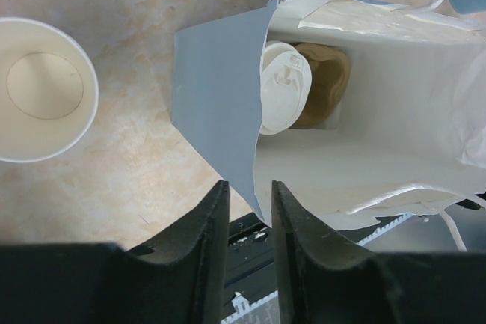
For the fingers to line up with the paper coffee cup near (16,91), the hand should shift 210 mm to the left.
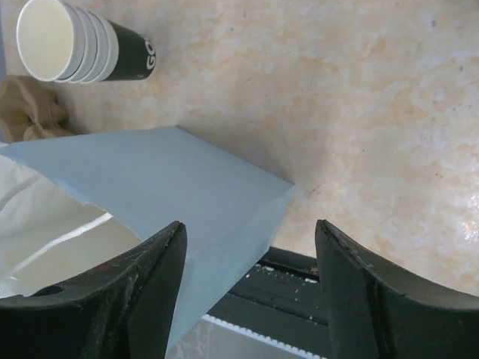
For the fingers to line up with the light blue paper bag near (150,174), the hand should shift 95 mm to the left.
